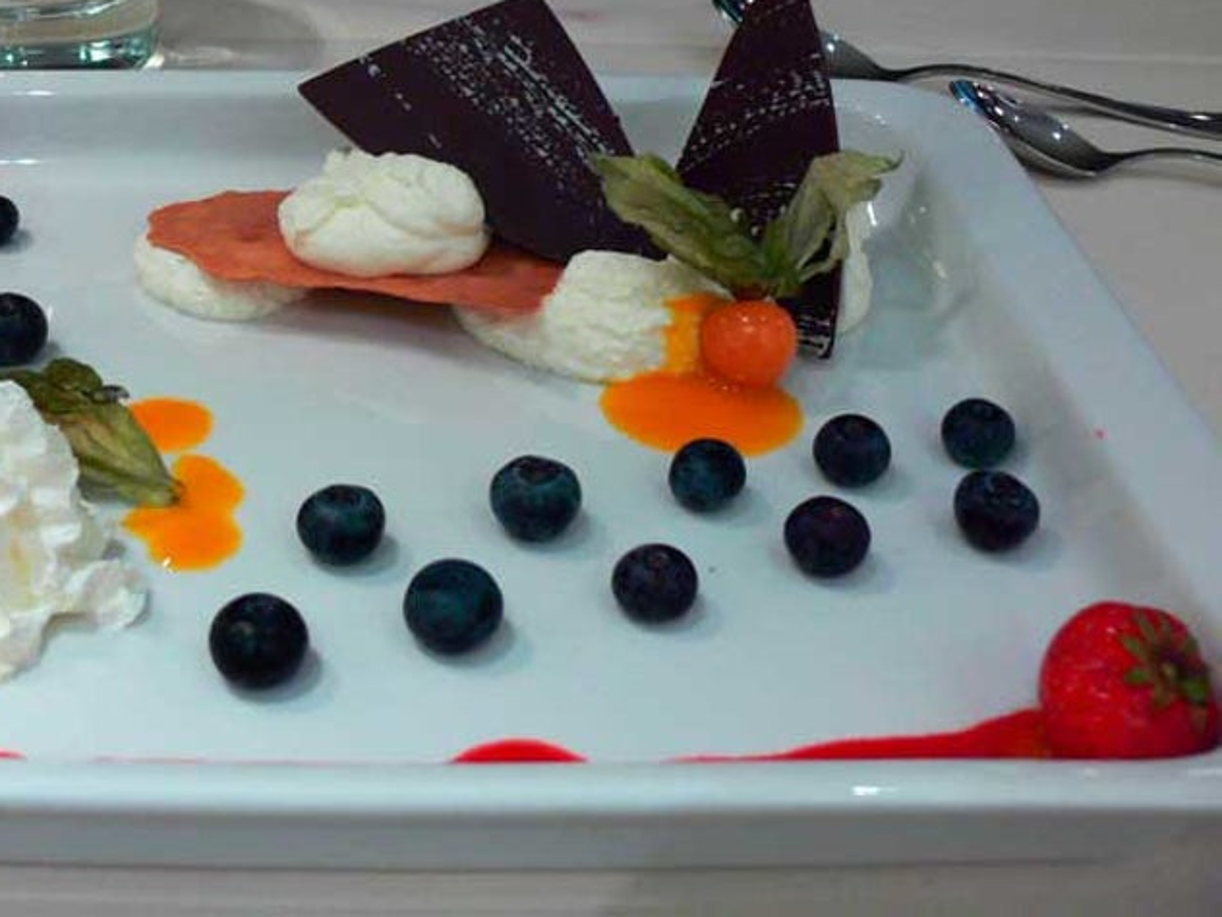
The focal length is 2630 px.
Taking depth into account, the point at [867, 16] and the dark chocolate shard at [770, 130] are 6 inches apart.
In this image, the depth of the orange coulis drop at [697, 397] is roughly 19 inches.
Checking the dark chocolate shard at [770, 130] against the point at [994, 668], the farther from the camera turns out to be the dark chocolate shard at [770, 130].
The range from the camera to the green leaf garnish at [57, 391] is 18 inches.
The z-distance from the camera to the point at [867, 16] is 26 inches.
The distance from the camera to the point at [673, 709] is 16 inches.
